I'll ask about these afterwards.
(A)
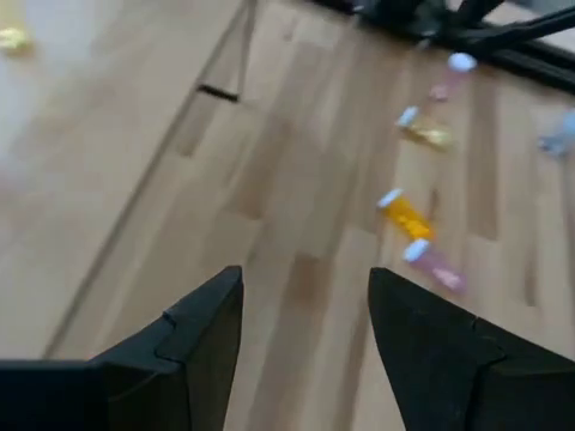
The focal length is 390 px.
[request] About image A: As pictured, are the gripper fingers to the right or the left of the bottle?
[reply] left
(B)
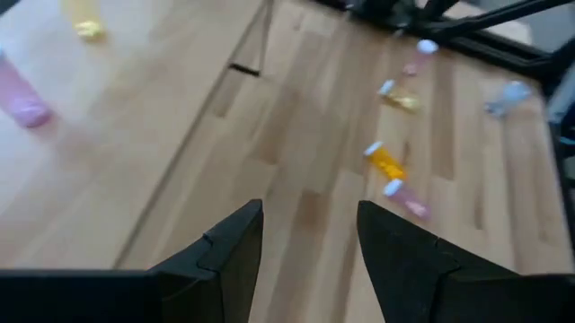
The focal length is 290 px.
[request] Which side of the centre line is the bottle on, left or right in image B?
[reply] right
